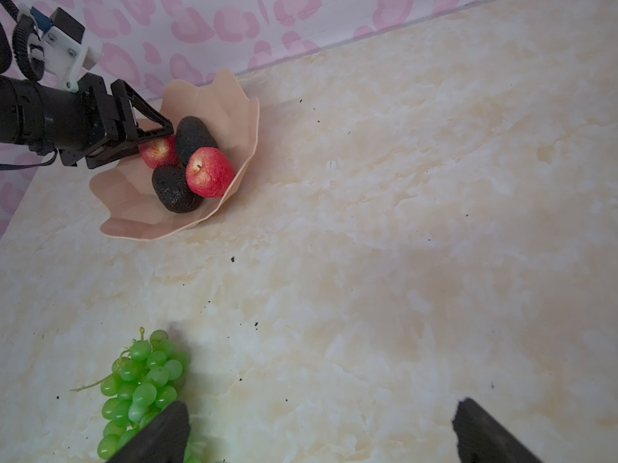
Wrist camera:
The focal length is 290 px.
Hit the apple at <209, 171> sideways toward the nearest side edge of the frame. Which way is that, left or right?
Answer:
left
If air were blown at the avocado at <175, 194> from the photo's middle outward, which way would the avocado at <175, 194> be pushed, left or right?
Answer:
left
